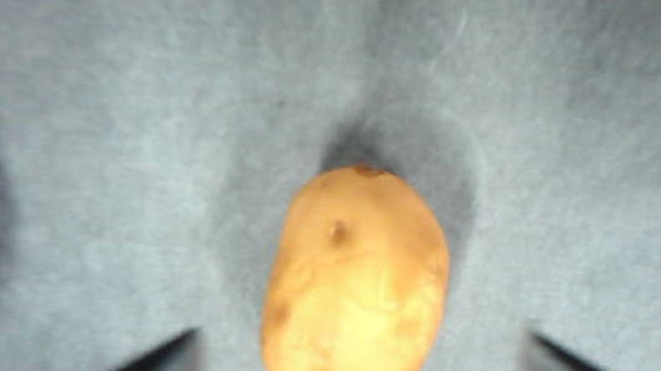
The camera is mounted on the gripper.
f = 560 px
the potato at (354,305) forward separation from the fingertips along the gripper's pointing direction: 30 mm.
